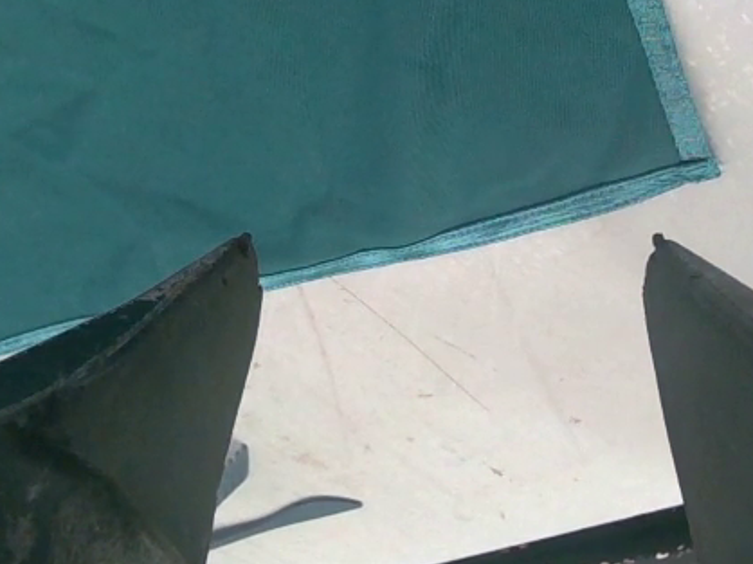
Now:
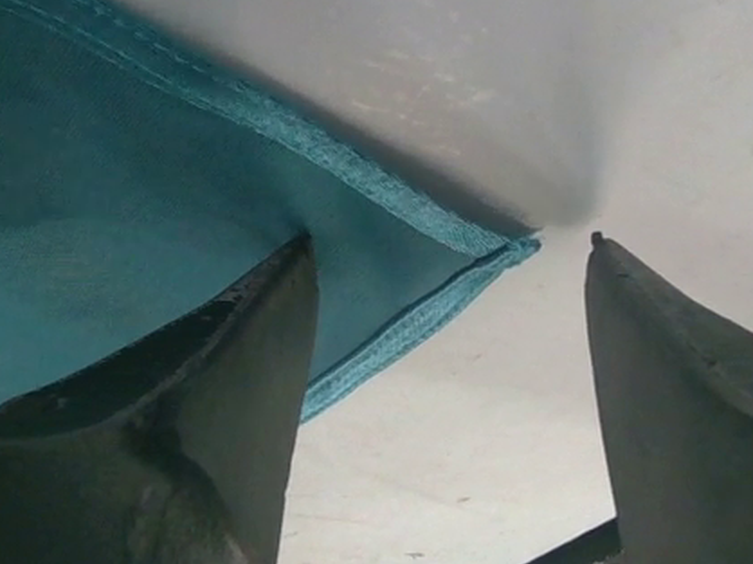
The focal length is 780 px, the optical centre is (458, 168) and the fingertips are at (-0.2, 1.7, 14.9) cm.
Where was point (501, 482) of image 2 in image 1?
[613, 414]
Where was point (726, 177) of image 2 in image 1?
out of view
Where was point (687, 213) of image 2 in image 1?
out of view
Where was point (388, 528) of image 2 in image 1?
[498, 427]
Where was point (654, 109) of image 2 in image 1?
out of view
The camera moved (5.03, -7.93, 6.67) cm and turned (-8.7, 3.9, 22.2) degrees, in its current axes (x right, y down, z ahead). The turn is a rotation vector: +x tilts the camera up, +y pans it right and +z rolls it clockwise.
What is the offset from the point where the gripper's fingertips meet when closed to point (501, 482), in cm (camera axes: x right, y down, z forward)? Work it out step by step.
Same point in image 1: (613, 414)
Lens distortion: small
With the camera's turn undone = (613, 414) rotated by (8.7, -3.9, -22.2) degrees = (612, 227)
Shift in y = 227 - 482 = -255 px
Pixels from centre = 227 - 168 = 59 px
Depth = (focal length × move down - pixels from centre × move ahead) / shift = (780 × (-7.93) - 59 × 6.67) / (-255) = (-6185.4 - 393.53) / (-255) = -6578.93 / (-255) = 25.8 cm
Right of the camera = (x - centre x) × depth / focal length = (501 - 458) × 25.8 / 780 = 1.4 cm
Down from the camera = (y - centre y) × depth / focal length = (482 - 168) × 25.8 / 780 = 10.4 cm
From the fingertips = (right, down, depth) - fingertips = (1.4, 10.4, 25.8) - (-0.2, 1.7, 14.9) = (1.6, 8.7, 10.9) cm
Between the fingers? no
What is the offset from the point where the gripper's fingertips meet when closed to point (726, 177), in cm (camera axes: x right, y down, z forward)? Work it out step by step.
Same point in image 1: out of view, so can't triangulate
Estimated depth ≈ 15.0 cm
Right of the camera = (x - centre x) × depth / focal length = (726 - 458) × 15.0 / 780 = 5.2 cm
Down from the camera = (y - centre y) × depth / focal length = (177 - 168) × 15.0 / 780 = 0.2 cm
From the fingertips = (right, down, depth) - fingertips = (5.2, 0.2, 15.0) - (-0.2, 1.7, 14.9) = (5.4, -1.5, 0.1) cm
Between the fingers? no
